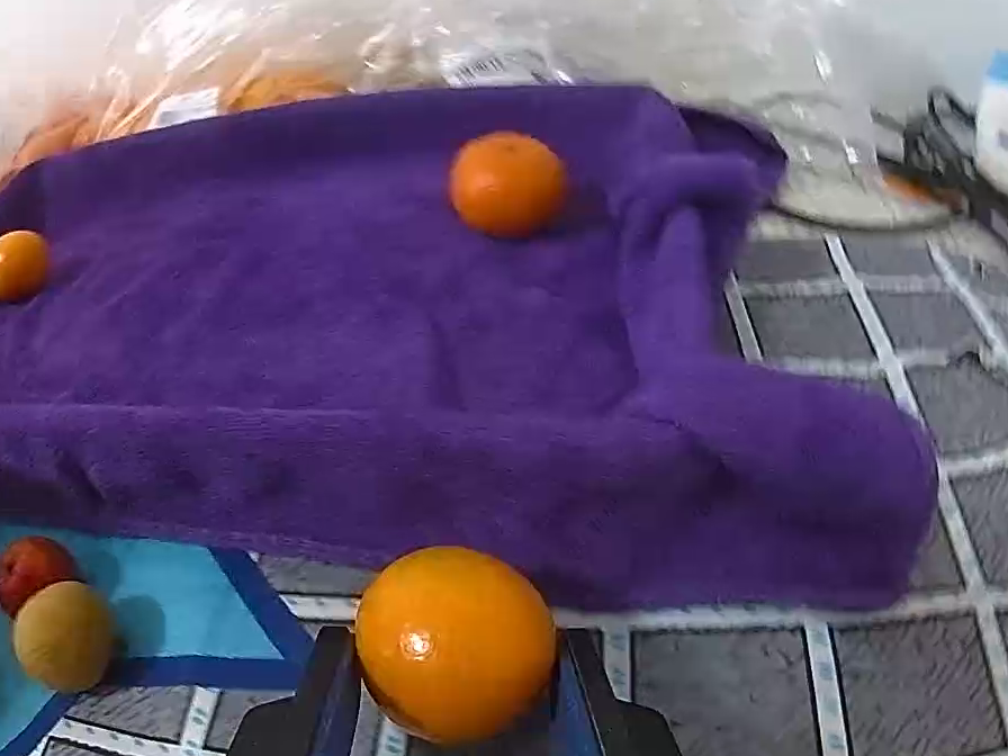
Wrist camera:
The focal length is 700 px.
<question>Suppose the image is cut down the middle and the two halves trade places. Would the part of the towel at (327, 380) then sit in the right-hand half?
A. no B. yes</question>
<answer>B.</answer>
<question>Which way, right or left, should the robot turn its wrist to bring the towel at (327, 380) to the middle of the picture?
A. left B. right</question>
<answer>A.</answer>
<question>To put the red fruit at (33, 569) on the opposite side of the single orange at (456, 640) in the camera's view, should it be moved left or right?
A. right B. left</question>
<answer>A.</answer>
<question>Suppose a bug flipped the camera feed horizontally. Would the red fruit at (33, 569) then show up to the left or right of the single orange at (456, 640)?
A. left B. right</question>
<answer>B.</answer>
